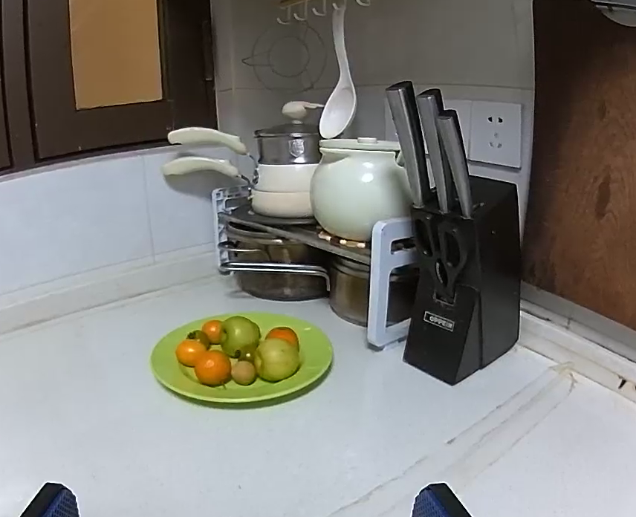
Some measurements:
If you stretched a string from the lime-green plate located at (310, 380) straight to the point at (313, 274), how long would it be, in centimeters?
23.7 cm.
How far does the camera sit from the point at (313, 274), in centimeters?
69.6 cm.
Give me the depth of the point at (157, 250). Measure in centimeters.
80.2 cm.
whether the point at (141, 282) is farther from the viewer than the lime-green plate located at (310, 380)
Yes.
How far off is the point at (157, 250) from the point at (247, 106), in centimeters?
32.2 cm.
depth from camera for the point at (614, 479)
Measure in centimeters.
35.2 cm.
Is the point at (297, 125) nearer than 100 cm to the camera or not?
Yes.
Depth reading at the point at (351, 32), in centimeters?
76.9 cm.
